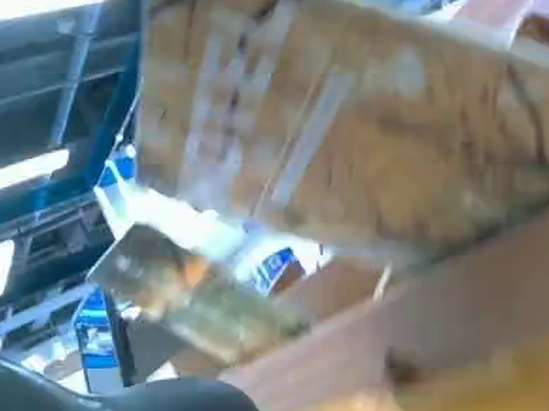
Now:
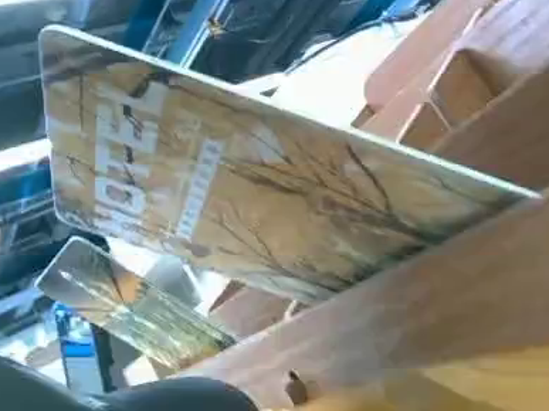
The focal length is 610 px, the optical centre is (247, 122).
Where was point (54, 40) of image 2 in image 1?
out of view
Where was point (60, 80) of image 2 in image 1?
[168, 6]
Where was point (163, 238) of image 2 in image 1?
[254, 206]
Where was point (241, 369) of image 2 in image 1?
[325, 353]
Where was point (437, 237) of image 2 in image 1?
out of view
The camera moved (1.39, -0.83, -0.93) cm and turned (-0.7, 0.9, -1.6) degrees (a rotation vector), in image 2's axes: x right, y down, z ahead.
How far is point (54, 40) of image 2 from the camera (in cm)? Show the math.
Same point in image 1: out of view, so can't triangulate
Depth by eye ≈ 7.0 cm
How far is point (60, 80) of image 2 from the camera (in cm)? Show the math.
Same point in image 1: (168, 6)
Lens distortion: small
Corrected for the turn = (168, 6) rotated by (0.7, -0.9, 1.6) degrees = (161, -4)
Parallax in x = 161 − 60 = 101 px
Pixels from centre = 161 − 247 = -86 px
Depth = (focal length × move right − pixels from centre × move ahead) / parallax = (610 × 1.39 − (-86) × (-0.93)) / 101 = (847.9 − 79.98) / 101 = 767.92 / 101 = 7.6 cm
